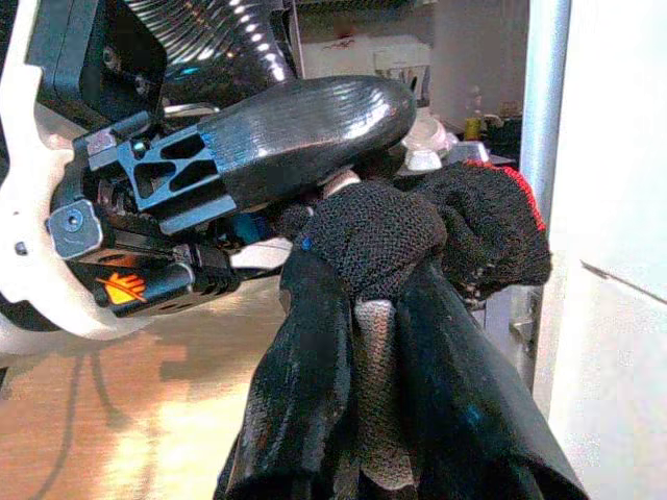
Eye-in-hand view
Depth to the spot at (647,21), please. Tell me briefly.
In camera coordinates, the spot at (647,21) has a depth of 8.5 in.

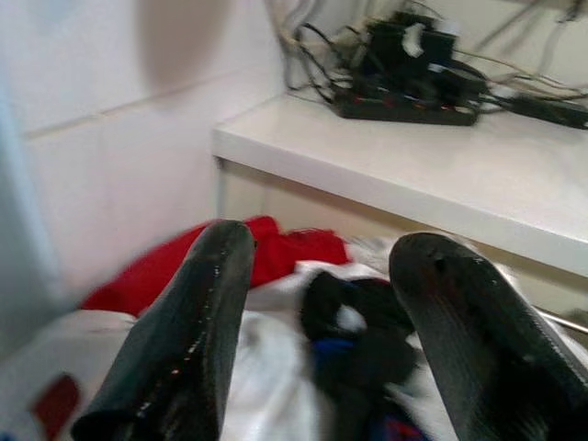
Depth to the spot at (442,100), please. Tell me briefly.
In camera coordinates, the spot at (442,100) has a depth of 21.7 in.

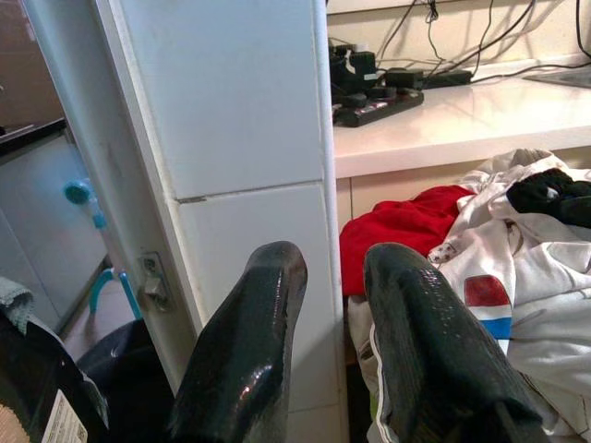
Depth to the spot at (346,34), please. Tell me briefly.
In camera coordinates, the spot at (346,34) has a depth of 35.3 in.

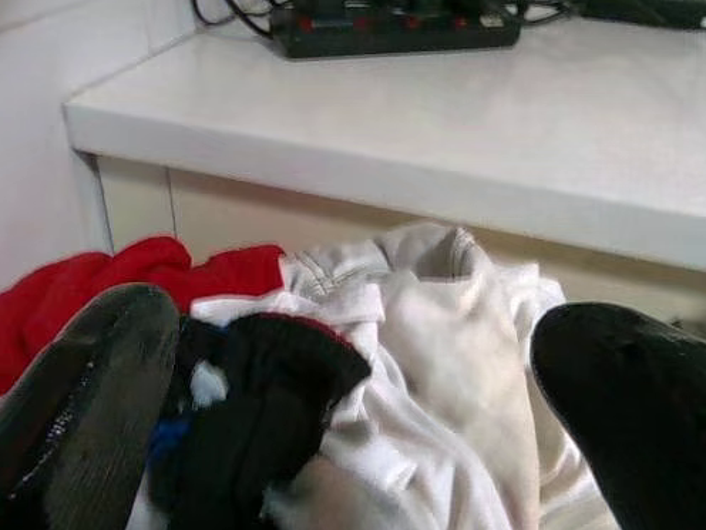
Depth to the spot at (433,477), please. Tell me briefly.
In camera coordinates, the spot at (433,477) has a depth of 6.9 in.

